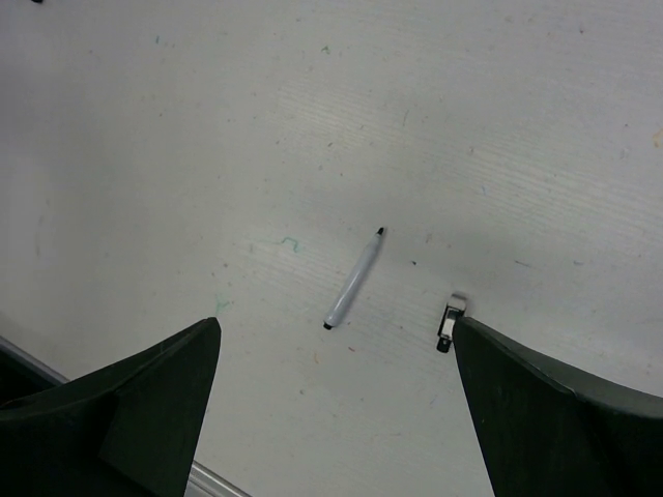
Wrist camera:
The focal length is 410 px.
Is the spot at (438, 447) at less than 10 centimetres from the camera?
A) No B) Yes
A
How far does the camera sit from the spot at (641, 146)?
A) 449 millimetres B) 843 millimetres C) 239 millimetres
C
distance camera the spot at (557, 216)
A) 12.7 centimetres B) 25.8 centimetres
B
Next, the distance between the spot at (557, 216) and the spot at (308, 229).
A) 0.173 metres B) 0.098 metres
A
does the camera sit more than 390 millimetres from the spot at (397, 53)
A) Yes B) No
B
